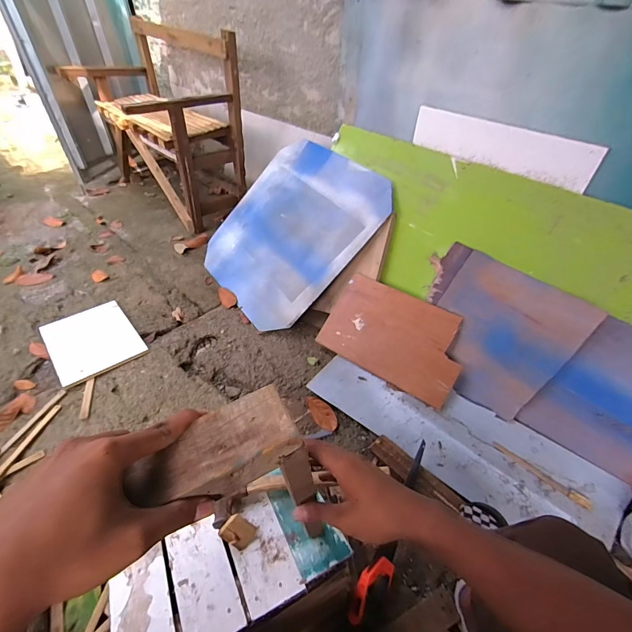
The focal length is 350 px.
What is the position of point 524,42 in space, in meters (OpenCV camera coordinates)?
(0.602, -0.784, 1.058)

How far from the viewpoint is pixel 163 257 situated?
182.9cm

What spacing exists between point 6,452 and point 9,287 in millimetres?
942

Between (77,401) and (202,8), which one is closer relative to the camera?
(77,401)

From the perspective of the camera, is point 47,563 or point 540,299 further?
point 540,299

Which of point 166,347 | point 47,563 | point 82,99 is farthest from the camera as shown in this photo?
point 82,99

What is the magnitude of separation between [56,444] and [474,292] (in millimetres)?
1387

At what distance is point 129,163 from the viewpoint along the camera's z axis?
8.014ft

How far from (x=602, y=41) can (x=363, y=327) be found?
984 millimetres

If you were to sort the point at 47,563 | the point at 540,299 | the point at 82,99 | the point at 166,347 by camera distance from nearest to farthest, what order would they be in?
the point at 47,563
the point at 540,299
the point at 166,347
the point at 82,99

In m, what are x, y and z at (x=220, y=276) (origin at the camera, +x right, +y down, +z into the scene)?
(-0.444, -0.179, 1.628)

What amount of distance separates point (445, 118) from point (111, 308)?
1.516m

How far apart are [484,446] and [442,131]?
43.76 inches

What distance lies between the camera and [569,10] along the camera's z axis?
945 mm

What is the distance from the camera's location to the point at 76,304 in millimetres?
1534

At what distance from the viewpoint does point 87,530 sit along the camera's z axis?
19.4 centimetres

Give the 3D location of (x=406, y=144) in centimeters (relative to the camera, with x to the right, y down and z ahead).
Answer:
(33.4, -63.0, 133.3)

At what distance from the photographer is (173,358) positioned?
4.235 feet

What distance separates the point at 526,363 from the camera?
3.528 ft

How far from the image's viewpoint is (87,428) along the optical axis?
1.047 m

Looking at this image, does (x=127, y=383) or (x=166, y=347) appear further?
(x=166, y=347)

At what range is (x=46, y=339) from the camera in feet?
4.375

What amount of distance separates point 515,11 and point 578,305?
0.848 m
